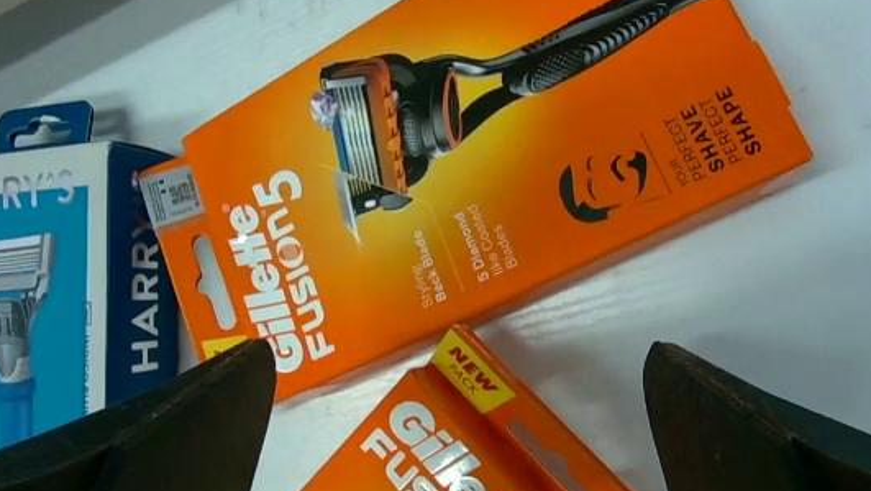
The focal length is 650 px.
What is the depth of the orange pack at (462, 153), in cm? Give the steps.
Real size ≈ 19.6 cm
Edges: (184, 308), (731, 5)
Size in the image = √((731 − 184)² + (308 − 5)²) = 625 px
Distance = focal length × real size ÷ size in the image = 650 × 19.6 ÷ 625 = 20.4 cm
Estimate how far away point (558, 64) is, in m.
0.185
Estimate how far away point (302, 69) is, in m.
0.212
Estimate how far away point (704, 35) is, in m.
0.173
